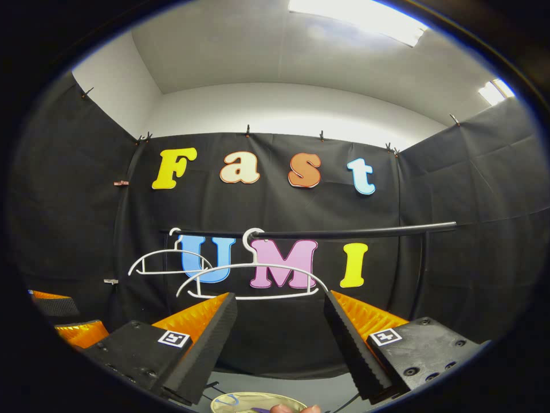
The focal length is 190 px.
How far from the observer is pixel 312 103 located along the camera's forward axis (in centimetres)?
155.8

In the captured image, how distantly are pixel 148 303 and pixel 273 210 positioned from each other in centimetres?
107.8

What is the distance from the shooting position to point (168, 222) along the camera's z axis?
859 mm

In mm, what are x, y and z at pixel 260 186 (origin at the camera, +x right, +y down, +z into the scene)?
(-75, -123, 971)

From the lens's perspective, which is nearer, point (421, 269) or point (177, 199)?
point (421, 269)

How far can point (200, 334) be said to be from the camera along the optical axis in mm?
77

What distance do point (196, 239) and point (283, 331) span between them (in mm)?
728

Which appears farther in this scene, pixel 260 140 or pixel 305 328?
pixel 260 140

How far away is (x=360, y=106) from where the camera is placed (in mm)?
1578

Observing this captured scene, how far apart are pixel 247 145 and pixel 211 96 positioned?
1.075 m

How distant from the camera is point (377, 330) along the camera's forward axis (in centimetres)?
6.8

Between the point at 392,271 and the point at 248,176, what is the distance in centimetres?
108.9

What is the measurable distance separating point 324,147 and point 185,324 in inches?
46.30

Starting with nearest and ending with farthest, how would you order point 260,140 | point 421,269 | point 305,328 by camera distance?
point 421,269
point 305,328
point 260,140

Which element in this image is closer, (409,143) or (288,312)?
(288,312)

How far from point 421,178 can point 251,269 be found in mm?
1209

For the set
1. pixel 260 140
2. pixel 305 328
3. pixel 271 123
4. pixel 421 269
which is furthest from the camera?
pixel 271 123

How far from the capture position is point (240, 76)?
1562mm

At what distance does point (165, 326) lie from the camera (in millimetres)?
74

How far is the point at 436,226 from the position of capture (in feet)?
0.694

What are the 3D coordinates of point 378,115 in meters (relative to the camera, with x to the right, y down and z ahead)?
(1.143, -1.156, 1.566)

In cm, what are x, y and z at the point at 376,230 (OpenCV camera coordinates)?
(16.8, 4.5, 26.9)

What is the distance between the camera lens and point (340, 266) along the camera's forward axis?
2.933ft
